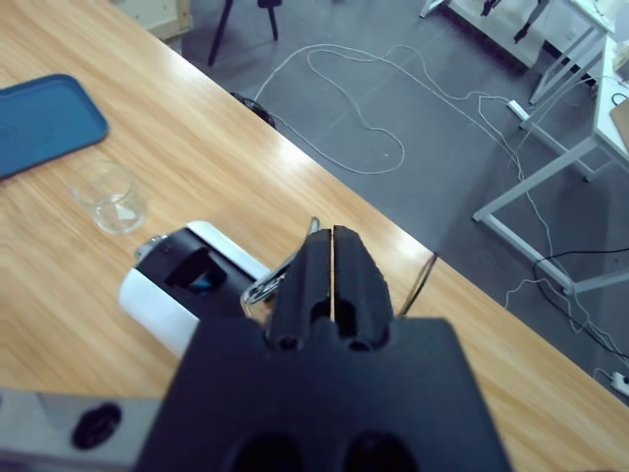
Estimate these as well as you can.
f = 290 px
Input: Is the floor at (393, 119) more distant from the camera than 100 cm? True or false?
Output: True
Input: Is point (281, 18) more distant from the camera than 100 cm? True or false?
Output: True
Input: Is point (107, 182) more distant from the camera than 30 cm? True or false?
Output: True
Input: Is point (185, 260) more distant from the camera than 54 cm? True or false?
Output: False
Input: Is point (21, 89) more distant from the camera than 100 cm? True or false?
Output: False
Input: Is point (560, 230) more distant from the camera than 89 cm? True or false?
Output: True
